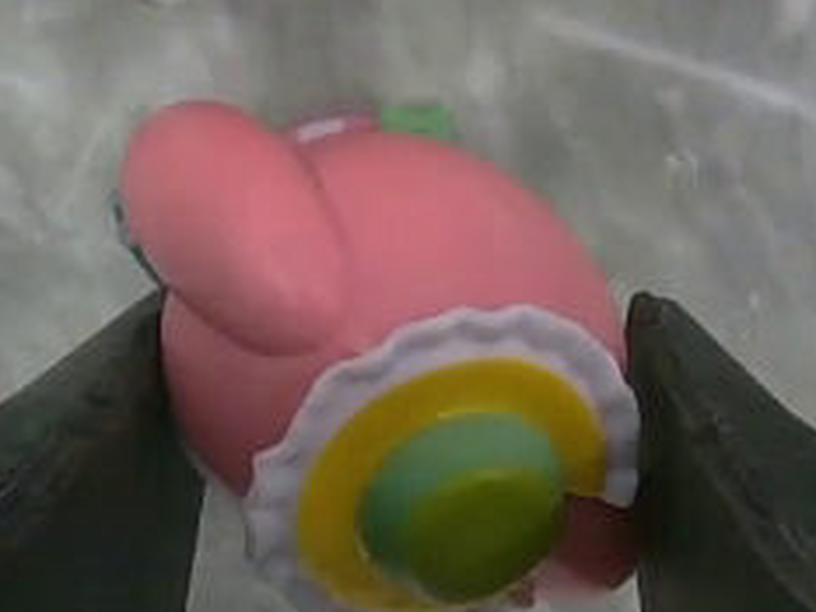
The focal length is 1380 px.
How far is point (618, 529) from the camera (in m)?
0.128
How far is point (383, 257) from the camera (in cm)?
11.9
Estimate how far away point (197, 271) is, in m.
0.115
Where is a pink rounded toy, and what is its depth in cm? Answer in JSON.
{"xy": [393, 333], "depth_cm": 11.4}
